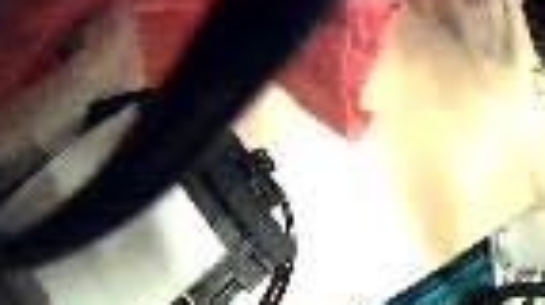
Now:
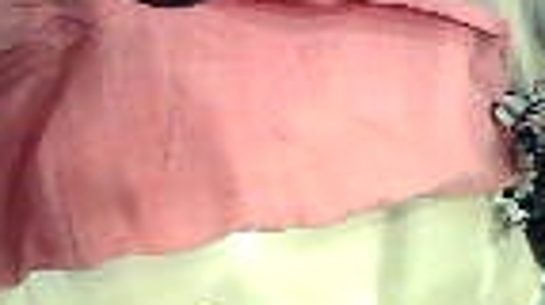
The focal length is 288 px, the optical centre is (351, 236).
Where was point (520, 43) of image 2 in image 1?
out of view
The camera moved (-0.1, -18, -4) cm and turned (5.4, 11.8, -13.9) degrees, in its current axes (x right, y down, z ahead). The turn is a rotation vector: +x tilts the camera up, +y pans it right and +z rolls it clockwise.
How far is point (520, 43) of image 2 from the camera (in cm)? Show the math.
Match in image 1: out of view, so can't triangulate
Depth ~ 34.6 cm
